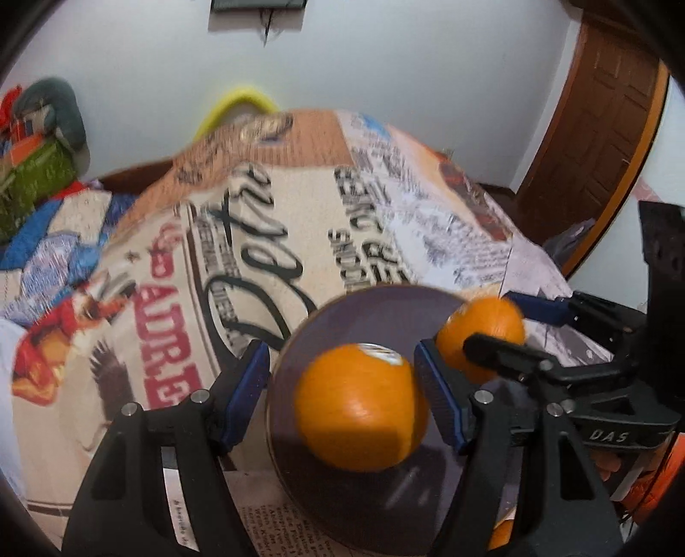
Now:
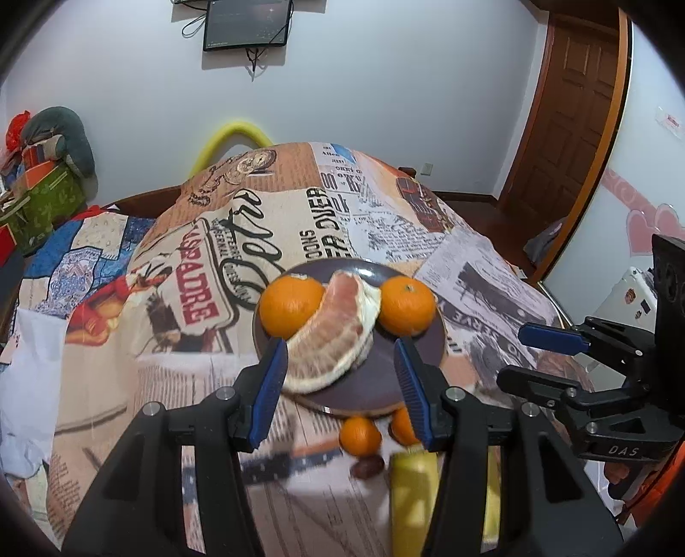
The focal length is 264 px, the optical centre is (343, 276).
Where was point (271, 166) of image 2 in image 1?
[285, 132]
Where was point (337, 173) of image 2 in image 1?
[371, 151]
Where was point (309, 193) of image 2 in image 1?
[338, 175]
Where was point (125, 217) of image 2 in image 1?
[108, 195]
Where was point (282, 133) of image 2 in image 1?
[294, 103]
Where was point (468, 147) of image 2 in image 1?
[491, 136]
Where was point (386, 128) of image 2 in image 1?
[409, 107]
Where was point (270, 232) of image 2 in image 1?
[283, 230]
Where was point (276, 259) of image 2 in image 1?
[294, 277]
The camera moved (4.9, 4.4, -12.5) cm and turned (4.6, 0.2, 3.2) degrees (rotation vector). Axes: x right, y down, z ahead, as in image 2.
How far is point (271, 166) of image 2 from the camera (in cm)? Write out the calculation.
Match in image 1: (285, 132)
Lens distortion: too large to triangulate
Estimated depth ≈ 50.9 cm
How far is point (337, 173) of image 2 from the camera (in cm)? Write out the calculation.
Match in image 1: (371, 151)
Lens distortion: too large to triangulate
Estimated depth ≈ 55.3 cm
